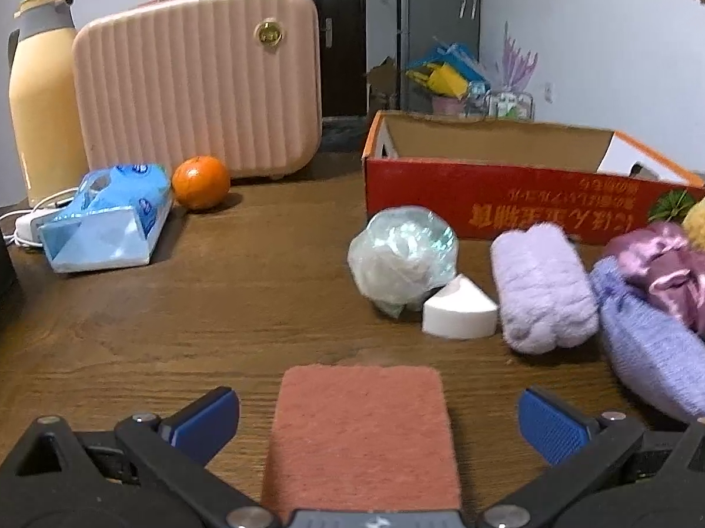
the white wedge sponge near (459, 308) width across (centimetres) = 3.8
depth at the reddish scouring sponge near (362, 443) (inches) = 6.3
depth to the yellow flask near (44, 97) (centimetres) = 41.4
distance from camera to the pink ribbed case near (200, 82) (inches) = 16.9
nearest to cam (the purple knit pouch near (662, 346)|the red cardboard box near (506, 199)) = purple knit pouch
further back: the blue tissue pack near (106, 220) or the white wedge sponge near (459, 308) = blue tissue pack
